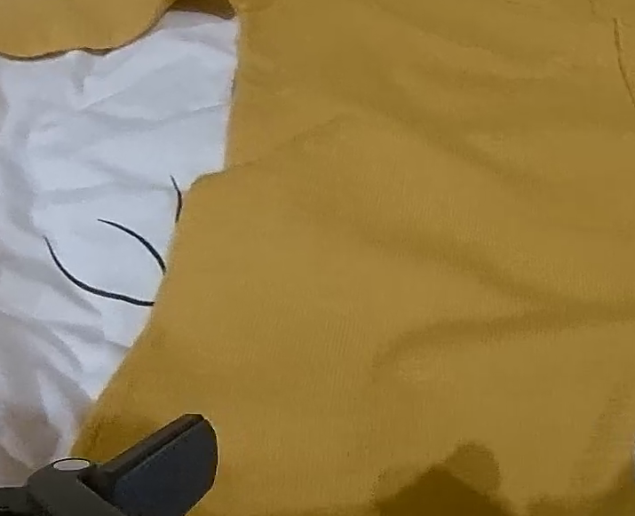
- please estimate depth for point x=196, y=317
- 24.8 cm
- At which pixel can you see a mustard-yellow knit sweater, and how far away, in centimeters? Don't guess: give "N/A" if it isn't shown.
- x=480, y=178, 27.1 cm
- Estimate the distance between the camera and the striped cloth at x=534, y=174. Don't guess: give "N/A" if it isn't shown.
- N/A
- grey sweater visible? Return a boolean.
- false
